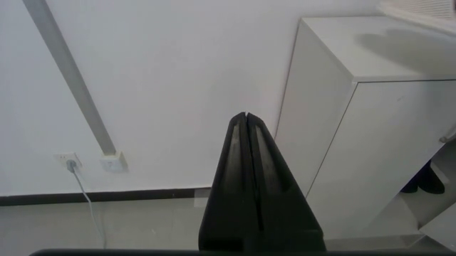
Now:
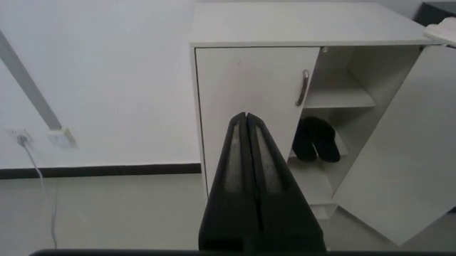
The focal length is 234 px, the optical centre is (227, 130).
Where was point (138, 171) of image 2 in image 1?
[191, 193]
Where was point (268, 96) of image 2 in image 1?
[413, 133]
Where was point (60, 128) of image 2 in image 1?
[114, 153]
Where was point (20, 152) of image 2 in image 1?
[68, 177]
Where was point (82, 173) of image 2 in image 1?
[130, 197]
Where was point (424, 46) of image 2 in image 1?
out of view
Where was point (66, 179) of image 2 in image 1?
[113, 203]
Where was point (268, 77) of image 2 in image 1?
[426, 113]
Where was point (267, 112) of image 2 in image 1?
[402, 149]
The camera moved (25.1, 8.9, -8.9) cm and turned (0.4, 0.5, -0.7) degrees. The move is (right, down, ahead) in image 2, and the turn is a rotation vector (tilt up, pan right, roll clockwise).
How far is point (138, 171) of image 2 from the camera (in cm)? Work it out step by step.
In image 1: (191, 193)
Lens distortion: small
Corrected for the turn = (191, 193) rotated by (-0.4, -0.5, 0.7) degrees = (188, 194)
Shift in x = 188 - 138 = 50 px
Pixels from centre = 188 - 227 = -39 px
Depth = (focal length * move right - pixels from centre * move ahead) / shift = (234 * 25.1 - (-39) * (-8.9)) / 50 = (5873.4 - 347.1) / 50 = 5526.3 / 50 = 110.5 cm
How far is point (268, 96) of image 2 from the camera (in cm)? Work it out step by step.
In image 1: (413, 133)
Lens distortion: small
Corrected for the turn = (413, 133) rotated by (-0.4, -0.5, 0.7) degrees = (410, 137)
Shift in x = 410 - 268 = 142 px
Pixels from centre = 410 - 227 = 183 px
Depth = (focal length * move right - pixels from centre * move ahead) / shift = (234 * 25.1 - 183 * (-8.9)) / 142 = (5873.4 - (-1628.7)) / 142 = 7502.1 / 142 = 52.8 cm
